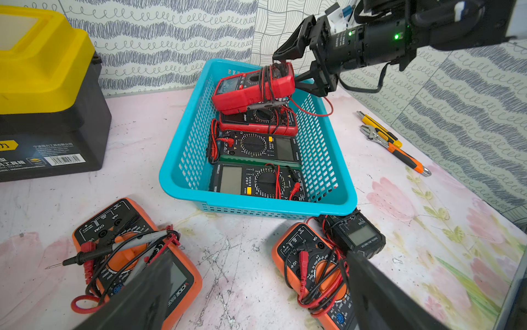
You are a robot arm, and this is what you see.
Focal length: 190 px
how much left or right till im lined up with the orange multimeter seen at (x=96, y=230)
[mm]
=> 211 millimeters left.
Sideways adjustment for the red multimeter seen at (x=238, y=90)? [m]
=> About 0.041 meters left, I think.
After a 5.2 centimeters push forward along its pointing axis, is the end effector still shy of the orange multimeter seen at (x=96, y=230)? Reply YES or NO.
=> YES
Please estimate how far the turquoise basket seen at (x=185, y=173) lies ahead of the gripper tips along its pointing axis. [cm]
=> About 17.1 centimeters along the axis.
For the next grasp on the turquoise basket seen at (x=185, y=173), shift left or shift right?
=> Left!
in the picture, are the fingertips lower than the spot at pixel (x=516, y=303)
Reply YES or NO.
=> NO.
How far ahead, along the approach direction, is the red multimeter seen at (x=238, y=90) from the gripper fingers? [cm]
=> About 32.4 centimeters along the axis.
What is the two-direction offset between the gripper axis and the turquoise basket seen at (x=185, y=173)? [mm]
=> It's 108 millimeters left and 51 millimeters down.
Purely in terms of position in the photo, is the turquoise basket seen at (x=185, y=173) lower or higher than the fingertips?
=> The turquoise basket seen at (x=185, y=173) is higher in the photo.
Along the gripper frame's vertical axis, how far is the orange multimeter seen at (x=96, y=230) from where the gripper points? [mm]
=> It's 96 millimeters down in the gripper's frame.
